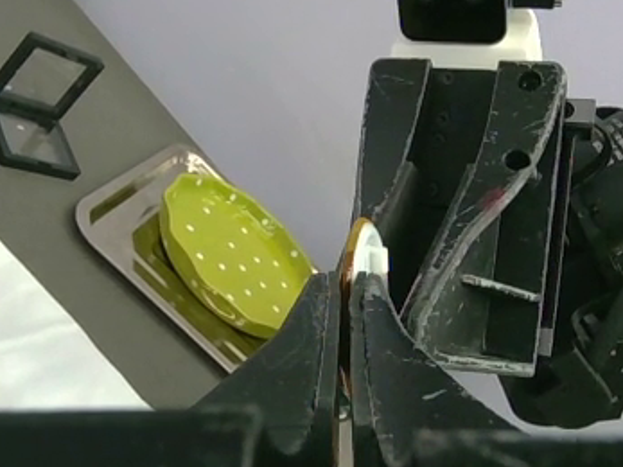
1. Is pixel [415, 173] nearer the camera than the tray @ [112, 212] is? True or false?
True.
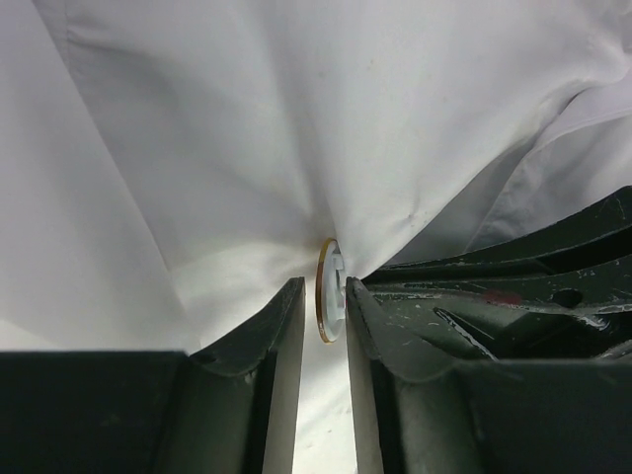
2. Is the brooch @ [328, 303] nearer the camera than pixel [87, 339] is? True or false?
False.
